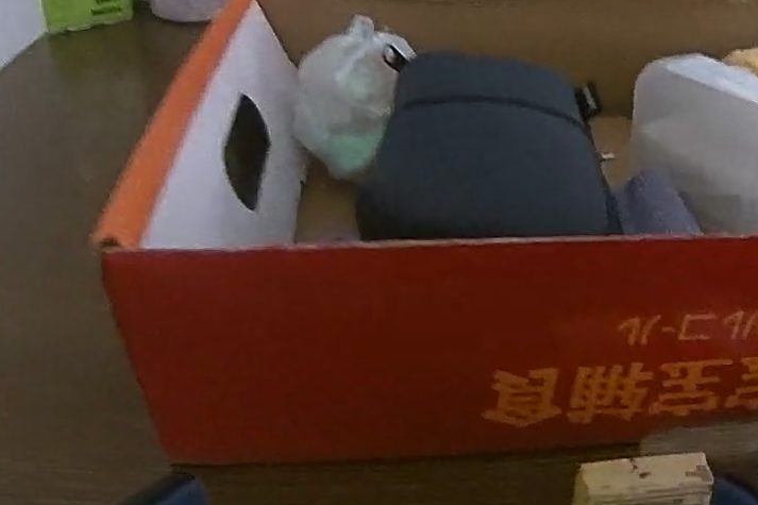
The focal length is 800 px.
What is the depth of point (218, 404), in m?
0.189
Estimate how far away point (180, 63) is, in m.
0.467
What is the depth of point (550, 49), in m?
0.372
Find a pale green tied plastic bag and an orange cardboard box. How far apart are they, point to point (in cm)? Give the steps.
Pale green tied plastic bag: at (347, 98), depth ≈ 29.6 cm
Orange cardboard box: at (574, 339), depth ≈ 18.3 cm
Difference in the image plane ≈ 10.9 cm
Depth difference = 29.6 - 18.3 = 11.3 cm
Straight-line distance = √(difference in the image plane² + depth difference²) = √(10.9² + 11.3²) = 15.7 cm
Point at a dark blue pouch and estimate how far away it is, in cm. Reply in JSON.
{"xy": [485, 147], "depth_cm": 22.5}
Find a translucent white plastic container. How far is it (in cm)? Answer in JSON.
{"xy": [743, 158], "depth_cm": 24.7}
